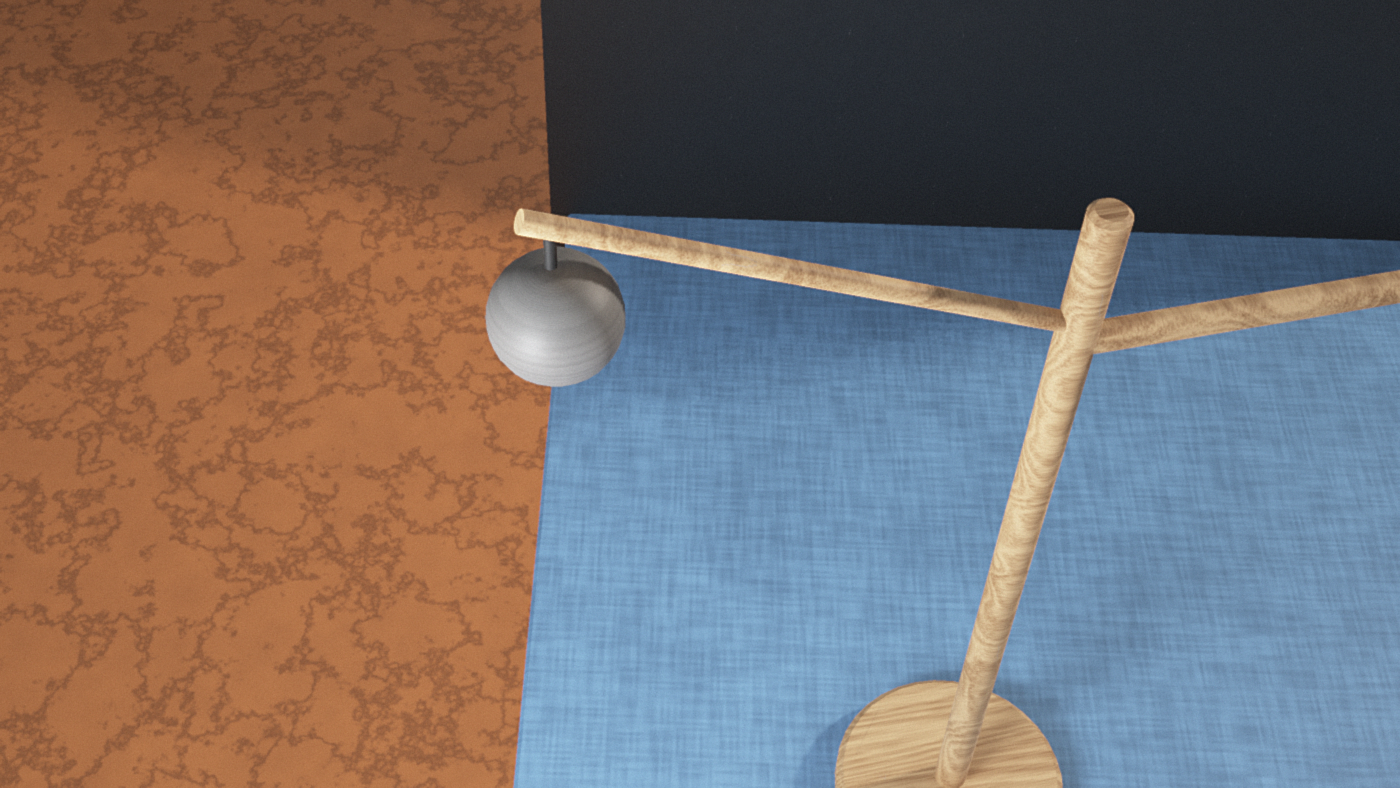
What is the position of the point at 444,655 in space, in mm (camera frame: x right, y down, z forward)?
(-268, 274, 1824)

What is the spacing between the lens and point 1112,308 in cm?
98.9

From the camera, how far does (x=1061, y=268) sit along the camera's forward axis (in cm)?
100.9

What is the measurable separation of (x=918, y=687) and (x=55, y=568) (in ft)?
4.39

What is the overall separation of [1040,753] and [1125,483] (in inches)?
7.10

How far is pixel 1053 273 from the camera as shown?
3.301 feet

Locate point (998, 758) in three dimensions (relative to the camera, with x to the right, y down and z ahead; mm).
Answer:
(134, 164, 784)

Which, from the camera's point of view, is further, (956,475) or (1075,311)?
(956,475)

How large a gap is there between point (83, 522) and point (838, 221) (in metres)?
1.20

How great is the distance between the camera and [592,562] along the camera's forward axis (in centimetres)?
86.4

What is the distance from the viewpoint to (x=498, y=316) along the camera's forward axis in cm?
48.3

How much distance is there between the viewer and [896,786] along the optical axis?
0.77 m

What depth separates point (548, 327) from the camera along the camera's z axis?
1.565 ft

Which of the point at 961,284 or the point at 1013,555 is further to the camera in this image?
the point at 961,284

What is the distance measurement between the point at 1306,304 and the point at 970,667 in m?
0.21

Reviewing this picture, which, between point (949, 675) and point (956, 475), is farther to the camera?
point (956, 475)

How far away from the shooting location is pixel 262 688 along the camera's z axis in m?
1.79
